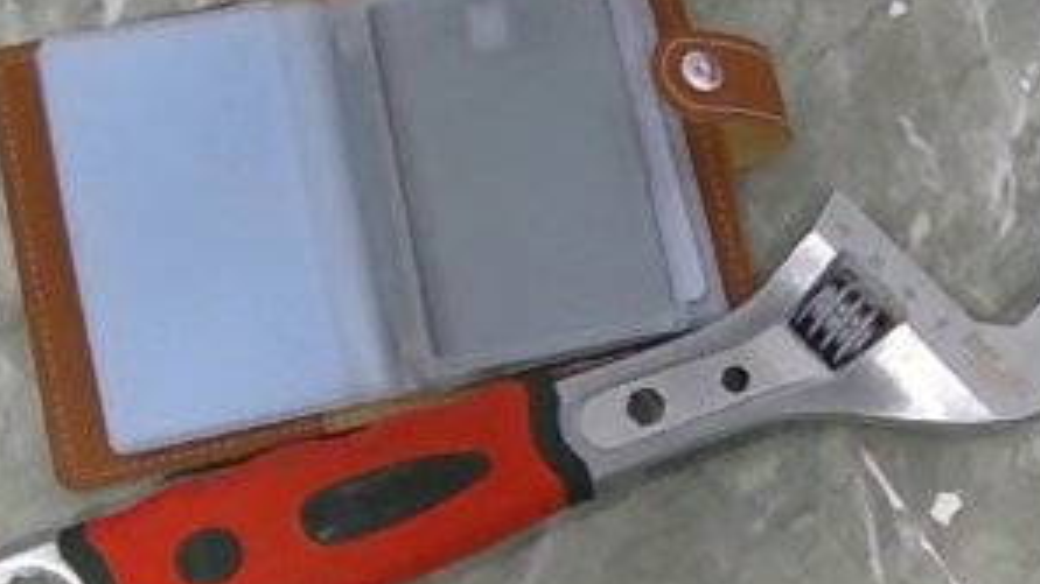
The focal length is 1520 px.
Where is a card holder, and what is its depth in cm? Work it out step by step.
Location: (400, 267)
Endpoints: (17, 274), (789, 132)
Size in the image = sqrt((789 - 17)^2 + (274 - 132)^2) = 785 px
Real size: about 17.3 cm
Distance = focal length * real size / size in the image = 1520 * 17.3 / 785 = 33.5 cm
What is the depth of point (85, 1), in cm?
35.0
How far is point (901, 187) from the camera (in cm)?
35.5
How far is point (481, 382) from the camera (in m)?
0.333
